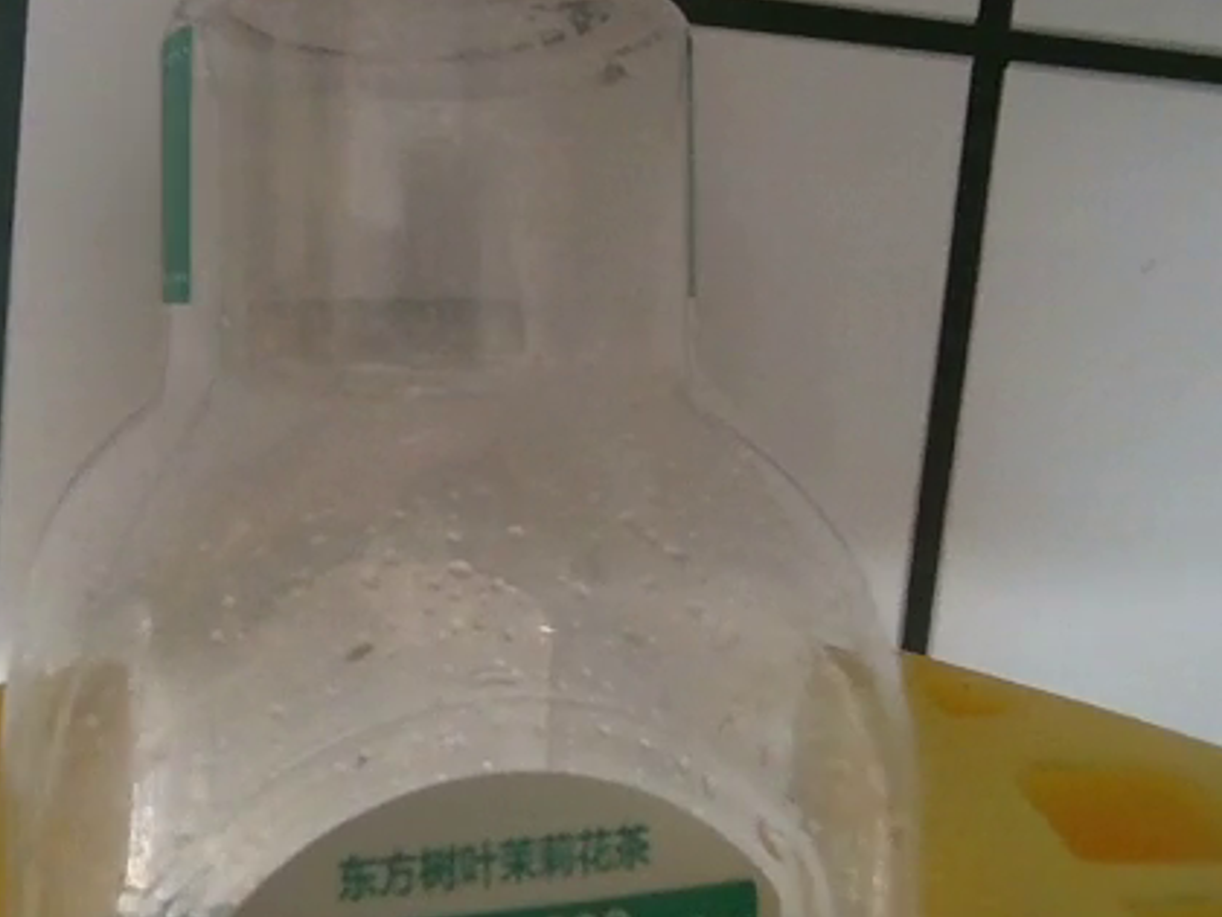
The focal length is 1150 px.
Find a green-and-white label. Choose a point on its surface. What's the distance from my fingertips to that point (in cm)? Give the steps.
Where the fingertips would meet: pixel (466, 719), depth: about 9.3 cm
Green-and-white label: pixel (530, 877), depth: about 5.9 cm
Forward = object depth - fingertip depth = 5.9 - 9.3 = -3.4 cm
Right of the fingertips: about 0.3 cm
Down from the fingertips: about -0.4 cm
Distance = sqrt(forward^2 + right^2 + down^2) = sqrt((-3.4)^2 + 0.3^2 + (-0.4)^2) = 3.4 cm
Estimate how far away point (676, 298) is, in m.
0.116
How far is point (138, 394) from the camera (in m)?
0.113
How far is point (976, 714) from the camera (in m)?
0.076
